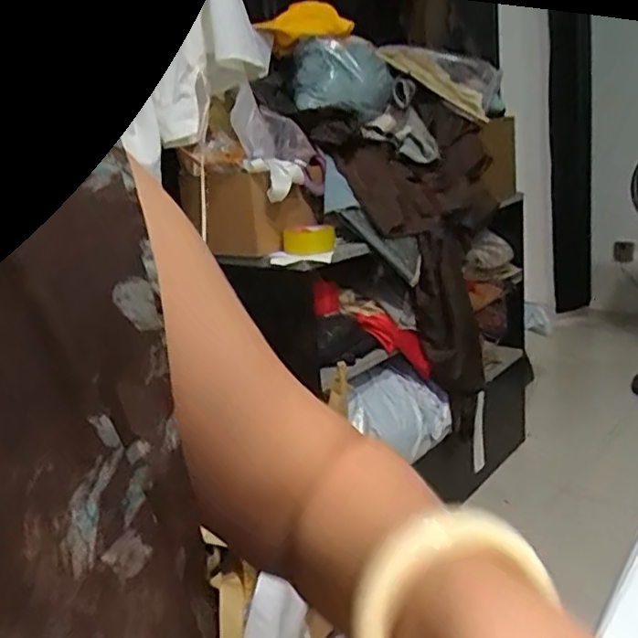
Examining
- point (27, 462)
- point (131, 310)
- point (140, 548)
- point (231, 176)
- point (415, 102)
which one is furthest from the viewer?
point (415, 102)

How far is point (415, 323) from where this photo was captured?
1.27 meters

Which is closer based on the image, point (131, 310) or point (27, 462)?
point (27, 462)

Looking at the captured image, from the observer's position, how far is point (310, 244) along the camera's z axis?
105.6cm

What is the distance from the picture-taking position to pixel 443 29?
1297 millimetres

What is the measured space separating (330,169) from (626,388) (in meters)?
1.37

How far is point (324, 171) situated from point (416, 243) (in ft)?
0.69

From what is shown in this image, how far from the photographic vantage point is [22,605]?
16.5 centimetres

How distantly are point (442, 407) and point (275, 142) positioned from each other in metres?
0.65

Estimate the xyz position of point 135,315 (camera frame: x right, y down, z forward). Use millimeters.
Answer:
(-65, -1, 221)

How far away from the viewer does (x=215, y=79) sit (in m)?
1.03

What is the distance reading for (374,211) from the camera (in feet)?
3.64

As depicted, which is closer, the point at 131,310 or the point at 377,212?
the point at 131,310

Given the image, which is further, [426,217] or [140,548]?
[426,217]

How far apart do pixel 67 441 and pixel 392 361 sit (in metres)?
1.15

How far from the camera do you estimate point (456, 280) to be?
46.04 inches

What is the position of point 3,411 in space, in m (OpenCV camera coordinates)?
(-0.088, 0.026, 0.174)

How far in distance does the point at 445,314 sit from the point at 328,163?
0.38 meters

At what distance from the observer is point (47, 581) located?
173 millimetres

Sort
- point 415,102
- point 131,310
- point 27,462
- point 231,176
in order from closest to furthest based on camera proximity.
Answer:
point 27,462 → point 131,310 → point 231,176 → point 415,102

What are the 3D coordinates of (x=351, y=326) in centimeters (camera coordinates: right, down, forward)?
(6.4, 1.5, 124.1)

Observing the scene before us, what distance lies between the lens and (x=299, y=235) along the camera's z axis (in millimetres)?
1058
